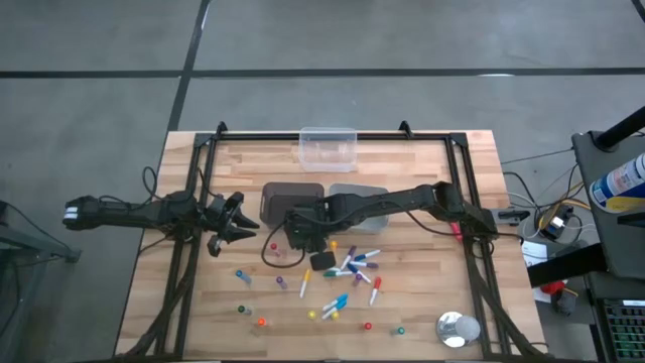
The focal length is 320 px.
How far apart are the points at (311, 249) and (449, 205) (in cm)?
36.4
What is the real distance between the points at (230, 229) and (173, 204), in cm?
14.9
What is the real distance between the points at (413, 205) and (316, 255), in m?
0.287
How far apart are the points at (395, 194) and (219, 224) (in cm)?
45.5
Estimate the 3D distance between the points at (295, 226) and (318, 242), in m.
0.139
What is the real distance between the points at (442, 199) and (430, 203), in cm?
7.0
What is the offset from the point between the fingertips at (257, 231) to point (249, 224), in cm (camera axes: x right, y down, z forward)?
-2.3, -1.8, 0.7
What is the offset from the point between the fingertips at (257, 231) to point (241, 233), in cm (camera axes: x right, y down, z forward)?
-3.8, 0.2, -2.3
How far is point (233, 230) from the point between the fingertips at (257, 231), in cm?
6.4
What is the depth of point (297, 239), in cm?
80.1
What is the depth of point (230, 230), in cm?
82.6
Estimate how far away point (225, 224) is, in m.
0.849
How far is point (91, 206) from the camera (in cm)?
80.7
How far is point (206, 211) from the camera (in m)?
0.850
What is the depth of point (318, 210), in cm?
73.6
